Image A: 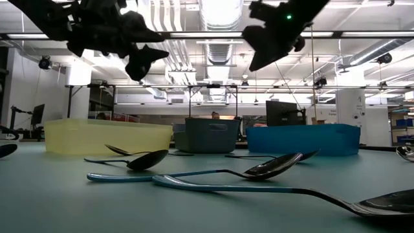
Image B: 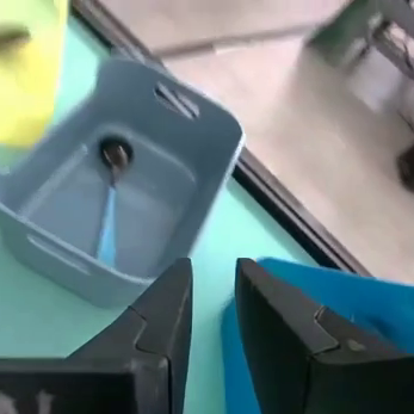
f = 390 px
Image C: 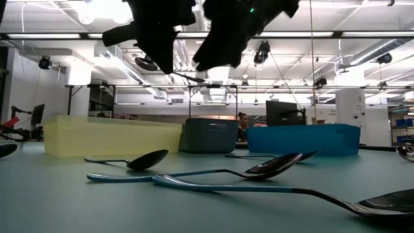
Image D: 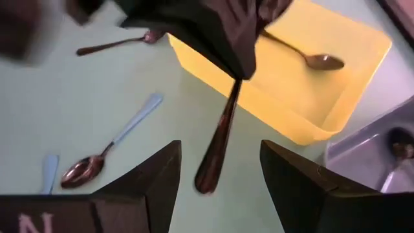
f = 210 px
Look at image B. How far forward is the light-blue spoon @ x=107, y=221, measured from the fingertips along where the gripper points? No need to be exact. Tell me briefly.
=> 212 millimetres in the pointing direction.
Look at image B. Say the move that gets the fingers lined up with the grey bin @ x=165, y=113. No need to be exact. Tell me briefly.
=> The move is 31 millimetres to the left and 12 millimetres up.
